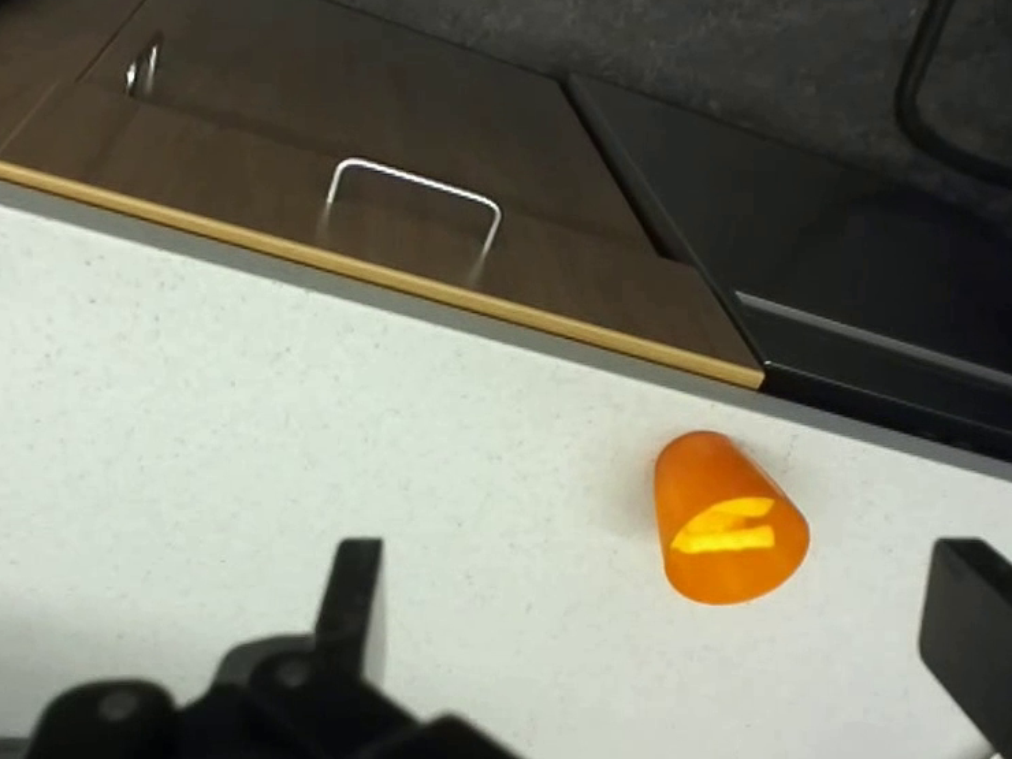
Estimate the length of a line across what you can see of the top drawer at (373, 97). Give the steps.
Actual size ≈ 44.7 cm
Opposite edges: (134, 16), (613, 179)
Apparent size = √((613 - 134)² + (179 - 16)²) = 506 px
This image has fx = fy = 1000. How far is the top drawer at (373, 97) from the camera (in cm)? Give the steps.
Distance = focal length × actual size / apparent size = 1000 × 44.7 / 506 = 88.3 cm
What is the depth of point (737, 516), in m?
0.525
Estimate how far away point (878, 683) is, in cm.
74.2
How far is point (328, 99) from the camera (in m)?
0.848
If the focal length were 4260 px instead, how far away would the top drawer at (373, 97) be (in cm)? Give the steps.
Distance = focal length × actual size / apparent size = 4260 × 44.7 / 506 = 376.3 cm
